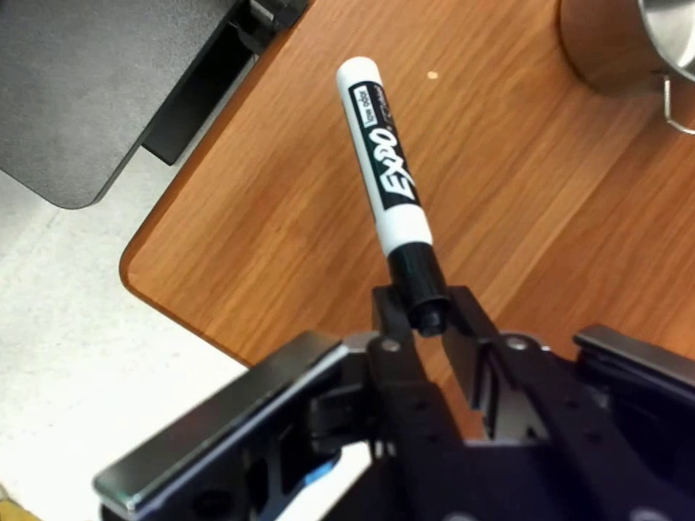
[request] distance from the point at (544, 291) to the marker at pixel (384, 155)? In inches, please. A rough figure will do.
[reply] Somewhere around 7 inches.
[request] distance from the point at (106, 45) to the point at (133, 357)? In inches, please. A rough figure will do.
[reply] Somewhere around 35 inches.
[request] distance from the point at (676, 208) to the point at (337, 204)? In inches, please. A rough figure will do.
[reply] Somewhere around 8 inches.
[request] depth from camera for the point at (544, 291)
In inches, please. A rough figure will do.
[reply] Roughly 13 inches from the viewpoint.
[request] When you look at this photo, can you tell me which of the two, the marker at pixel (384, 155) or the point at (265, 299), is positioned farther away from the camera that took it?
[reply] The point at (265, 299) lies farther out.
[request] Work out whether the point at (676, 208) or the point at (133, 357) is the more distant one.
[reply] The point at (133, 357) is further away.
